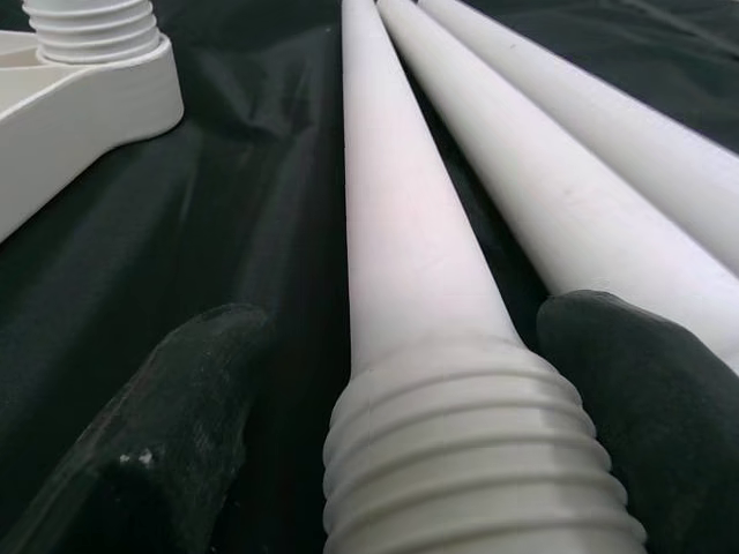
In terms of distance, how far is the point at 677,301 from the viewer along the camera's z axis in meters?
0.10

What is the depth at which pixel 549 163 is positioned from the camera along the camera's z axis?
146 millimetres

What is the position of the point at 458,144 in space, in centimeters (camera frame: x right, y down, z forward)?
(3.7, -5.3, 19.6)

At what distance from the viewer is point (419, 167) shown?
141 millimetres

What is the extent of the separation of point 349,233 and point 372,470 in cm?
7.6

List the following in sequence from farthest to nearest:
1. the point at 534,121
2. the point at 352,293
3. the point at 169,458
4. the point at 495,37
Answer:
the point at 495,37 → the point at 534,121 → the point at 352,293 → the point at 169,458

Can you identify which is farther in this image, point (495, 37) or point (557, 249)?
point (495, 37)

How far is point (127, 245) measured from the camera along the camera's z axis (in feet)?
0.52

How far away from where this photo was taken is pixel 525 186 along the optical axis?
0.15m

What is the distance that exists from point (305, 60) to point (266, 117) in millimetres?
76

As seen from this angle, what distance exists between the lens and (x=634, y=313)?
76 millimetres

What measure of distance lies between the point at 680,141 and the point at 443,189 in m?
0.09

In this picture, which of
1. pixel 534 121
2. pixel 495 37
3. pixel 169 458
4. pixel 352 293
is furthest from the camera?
pixel 495 37

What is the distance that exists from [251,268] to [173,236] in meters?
0.04

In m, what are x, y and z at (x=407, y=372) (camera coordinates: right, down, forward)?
(0.006, 0.017, 0.078)

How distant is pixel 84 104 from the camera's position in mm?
180

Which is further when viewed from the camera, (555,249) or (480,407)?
(555,249)

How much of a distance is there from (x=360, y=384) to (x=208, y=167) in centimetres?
14.9

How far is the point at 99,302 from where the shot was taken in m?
0.14

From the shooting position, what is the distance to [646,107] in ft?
0.60

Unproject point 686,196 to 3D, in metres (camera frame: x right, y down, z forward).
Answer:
(0.091, -0.021, 0.133)

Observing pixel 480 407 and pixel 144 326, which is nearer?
pixel 480 407
